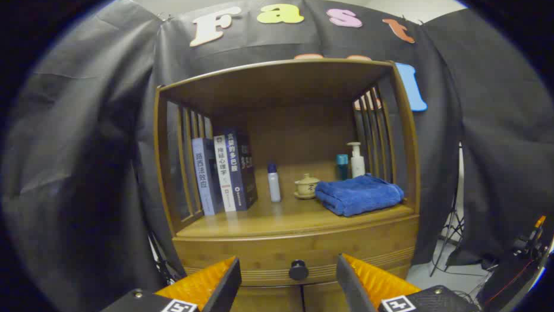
Input: How far back from the lens is the point at (219, 196)? Use a full sentence.
Output: The distance between the lens and the point at (219, 196) is 554 millimeters.
Input: How far does the wooden cabinet seen at (292, 243) lie from the point of view of this shot? Use a full sentence.
Output: The distance from the camera to the wooden cabinet seen at (292, 243) is 319 millimeters.
Input: Give me the range from the camera to the drawer seen at (261, 259). Use a full sentence.
Output: The distance from the camera to the drawer seen at (261, 259) is 321 millimeters.
Input: Estimate the real-world distance between the folded blue towel seen at (360, 194) and the point at (188, 128). Use a full sentence.
Output: A string stretched from the folded blue towel seen at (360, 194) to the point at (188, 128) would measure 491 millimeters.
Input: From the camera's point of view, is the small white bottle seen at (274, 183) or the folded blue towel seen at (360, 194) farther away? Use a full sentence.
Output: Measured from the camera, the farther of the folded blue towel seen at (360, 194) and the small white bottle seen at (274, 183) is the small white bottle.
Input: What's the camera depth reading for the countertop seen at (285, 220)? Use a full sentence.
Output: The estimated depth of the countertop seen at (285, 220) from the camera is 394 millimeters.
Input: what is distance of the teal container seen at (342, 166) to the camera
Use a full sentence.
Output: The estimated depth of the teal container seen at (342, 166) from the camera is 597 millimeters.
Input: Between the wooden cabinet seen at (292, 243) and the countertop seen at (285, 220), how far is it? Use a full sentence.
Output: Taking depth into account, the countertop seen at (285, 220) and the wooden cabinet seen at (292, 243) are 80 millimeters apart.
